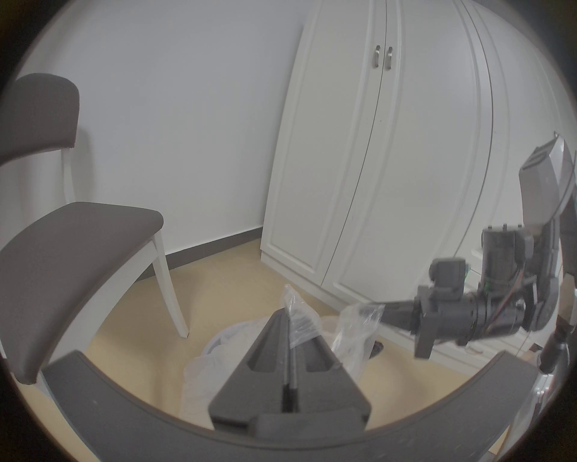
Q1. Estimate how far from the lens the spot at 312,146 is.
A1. Roughly 0.565 metres

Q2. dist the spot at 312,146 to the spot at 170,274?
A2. Roughly 0.872 metres

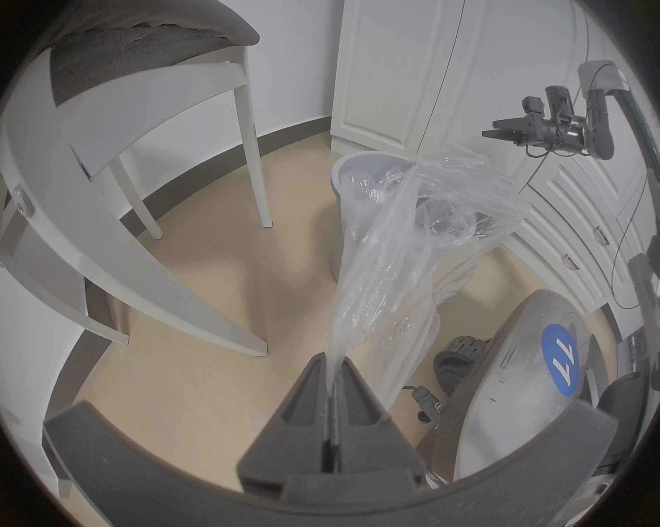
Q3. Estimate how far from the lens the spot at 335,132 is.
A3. Roughly 0.703 metres

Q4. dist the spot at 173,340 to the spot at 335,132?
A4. Roughly 0.941 metres

